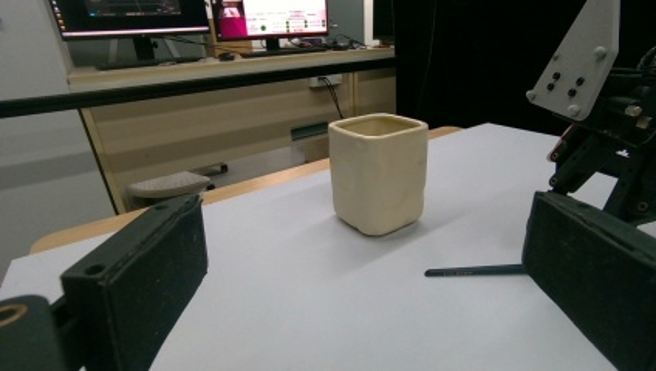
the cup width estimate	9 cm
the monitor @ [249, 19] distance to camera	169 cm
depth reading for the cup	30 cm
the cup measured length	13 cm
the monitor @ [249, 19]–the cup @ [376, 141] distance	166 cm
